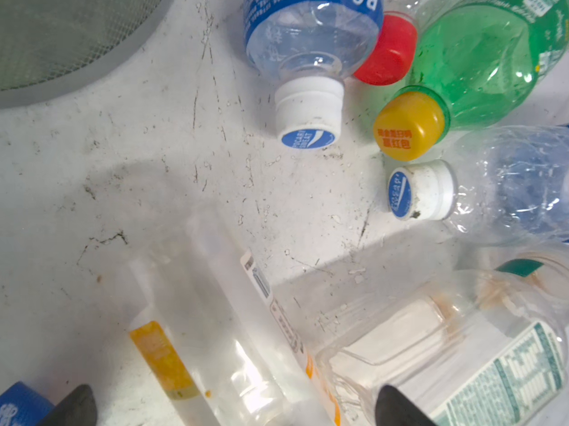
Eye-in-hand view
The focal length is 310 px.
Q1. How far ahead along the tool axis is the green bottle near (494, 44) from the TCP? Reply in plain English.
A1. Around 10.7 centimeters forward.

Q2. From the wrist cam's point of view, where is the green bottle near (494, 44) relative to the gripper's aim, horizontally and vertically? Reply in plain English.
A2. 12.2 centimeters to the right and 9.6 centimeters up.

